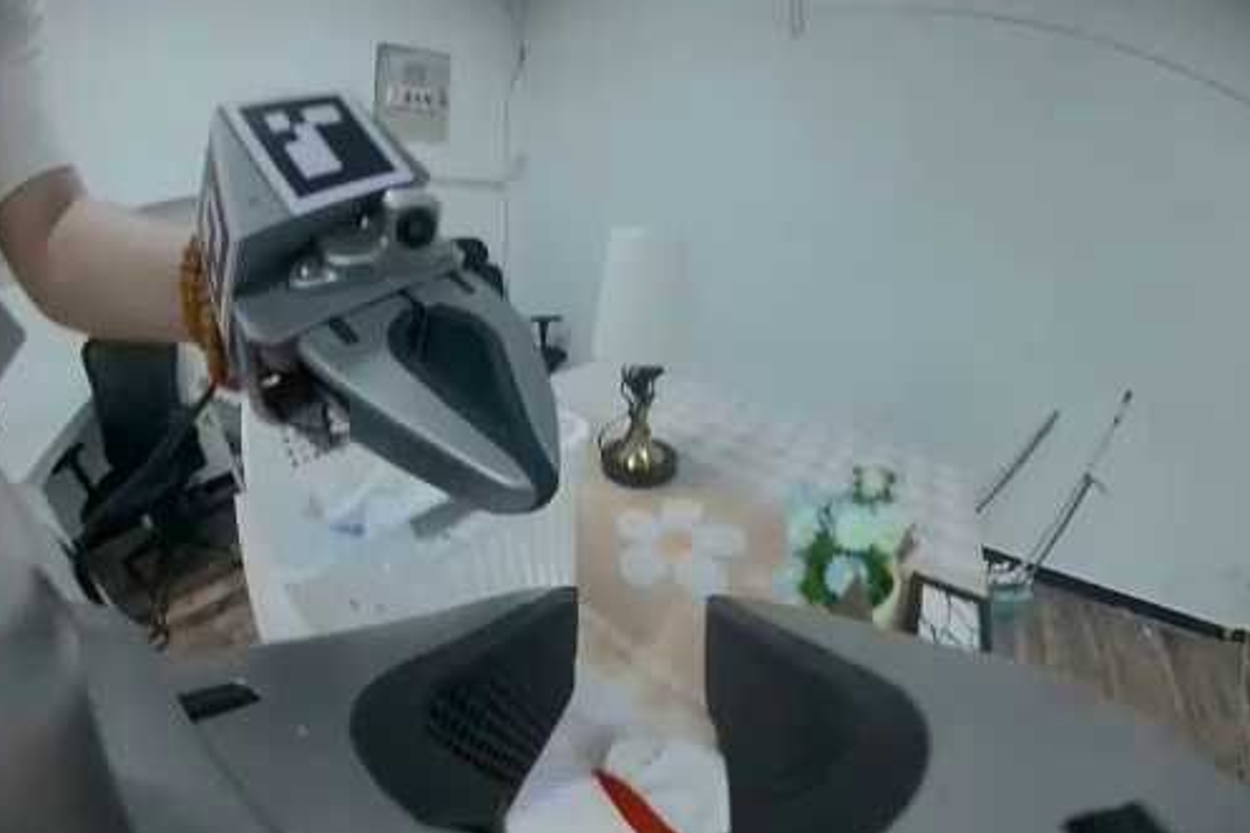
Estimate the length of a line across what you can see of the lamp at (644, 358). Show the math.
Actual size: about 11.9 cm
Opposite edges: (599, 358), (685, 358)
Size in the image = 685 - 599 = 86 px
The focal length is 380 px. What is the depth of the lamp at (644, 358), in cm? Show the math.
Distance from the camera = focal length * actual size / size in the image = 380 * 11.9 / 86 = 52.6 cm
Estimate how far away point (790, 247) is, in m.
1.432
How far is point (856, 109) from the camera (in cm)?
111.5
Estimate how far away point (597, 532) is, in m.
0.500
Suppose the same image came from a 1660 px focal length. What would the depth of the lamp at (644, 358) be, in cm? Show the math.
Distance from the camera = focal length * actual size / size in the image = 1660 * 11.9 / 86 = 229.7 cm
